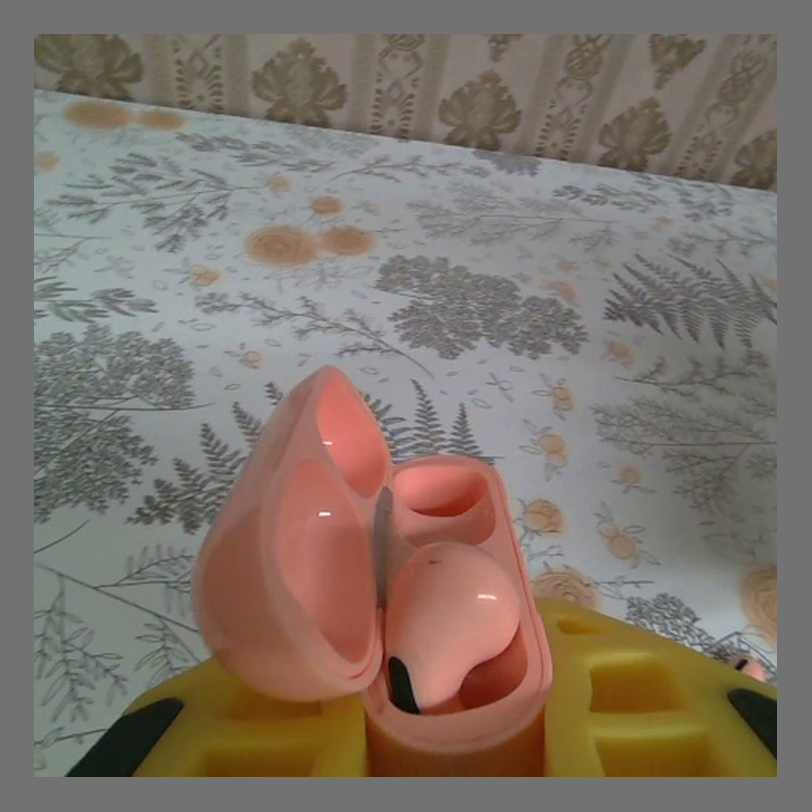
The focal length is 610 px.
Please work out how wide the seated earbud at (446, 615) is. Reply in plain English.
Best guess: 1.4cm.
